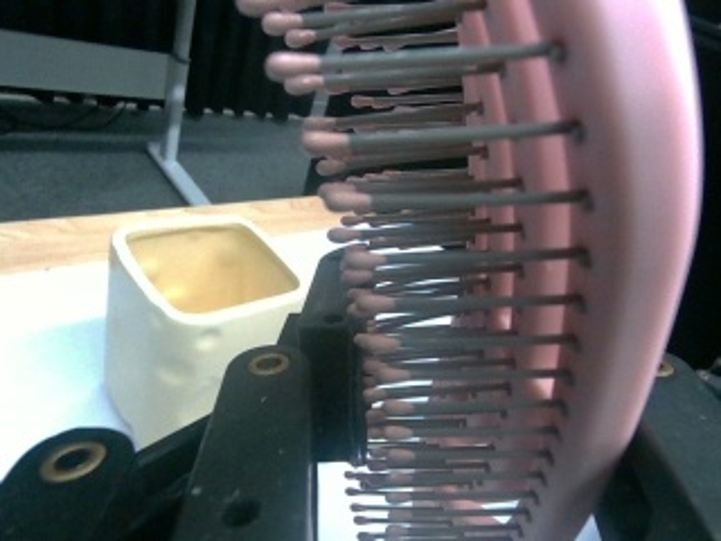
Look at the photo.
Pixel (91, 102) is it farther from camera than pixel (289, 249)? Answer yes or no.
Yes.
How far from the camera would you say pixel (496, 510) is? I need it in mm. Digits only.
78
Which of these two is further from the camera: pixel (109, 411), pixel (686, 409)?
pixel (109, 411)
Need depth of pixel (131, 384) from the camera. I need it in mm. Digits only.
260
Guess how far pixel (122, 204) is from the lens. I need it in mm. Digits only.
1545
Using depth, how far is pixel (496, 510) from pixel (289, 249)? I need it in mm. Digits only.
436
